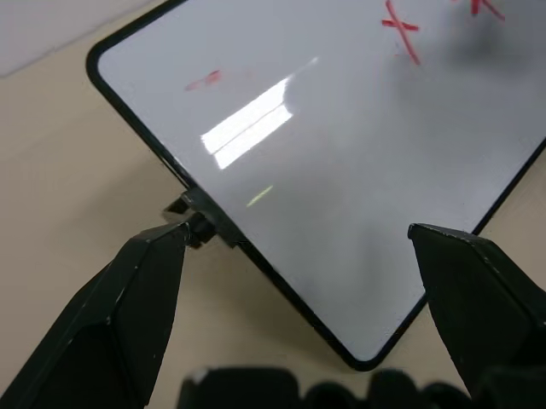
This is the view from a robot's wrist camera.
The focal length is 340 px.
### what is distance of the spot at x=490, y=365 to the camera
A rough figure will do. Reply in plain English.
About 7 cm from the camera.

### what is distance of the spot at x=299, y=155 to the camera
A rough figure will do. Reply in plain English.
About 16 cm from the camera.

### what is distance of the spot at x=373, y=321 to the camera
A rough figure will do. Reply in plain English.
About 16 cm from the camera.

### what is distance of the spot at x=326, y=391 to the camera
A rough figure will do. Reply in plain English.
About 5 cm from the camera.

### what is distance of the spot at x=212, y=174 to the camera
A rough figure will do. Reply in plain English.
About 15 cm from the camera.

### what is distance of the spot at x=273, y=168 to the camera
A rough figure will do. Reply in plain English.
About 16 cm from the camera.

